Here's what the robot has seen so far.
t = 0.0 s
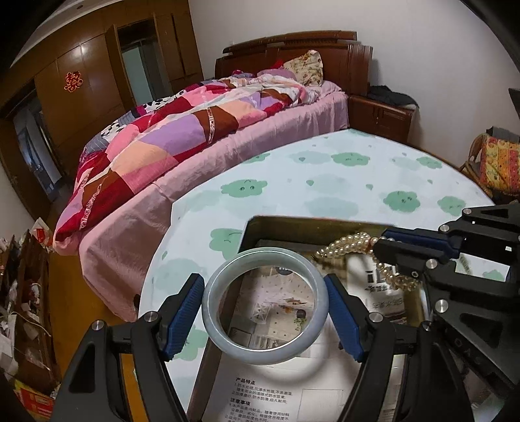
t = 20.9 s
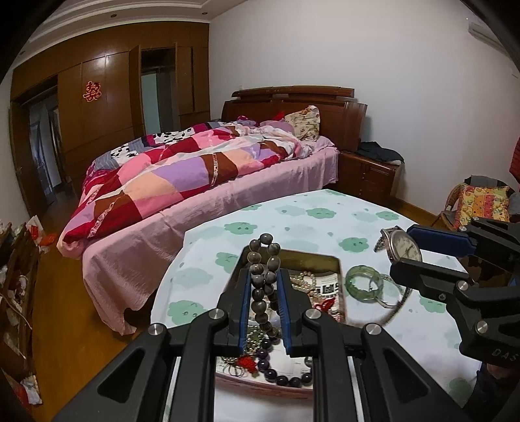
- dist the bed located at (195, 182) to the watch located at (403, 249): 35.0 inches
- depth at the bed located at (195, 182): 34.4 inches
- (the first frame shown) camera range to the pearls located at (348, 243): 5.7 inches
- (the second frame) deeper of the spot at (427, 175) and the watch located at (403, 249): The spot at (427, 175)
